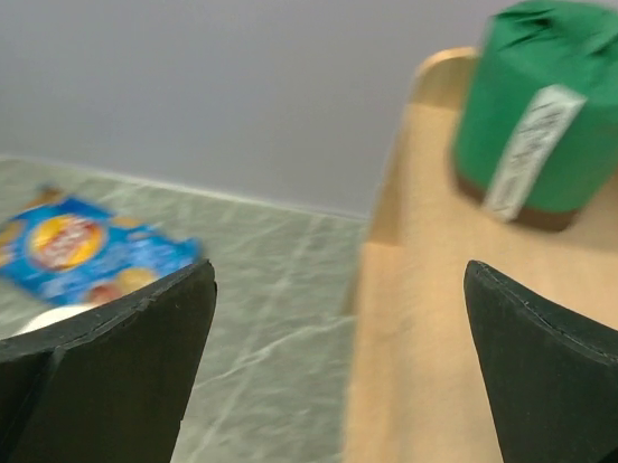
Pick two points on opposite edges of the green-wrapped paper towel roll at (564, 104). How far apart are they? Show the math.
Real size ≈ 13.4 cm
Opposite edges: (529, 216), (597, 5)
Size in pixels = √((597 − 529)² + (216 − 5)²) = 222 px
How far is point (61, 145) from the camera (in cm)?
75.9
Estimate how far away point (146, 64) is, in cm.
61.3
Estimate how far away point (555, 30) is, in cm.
25.0
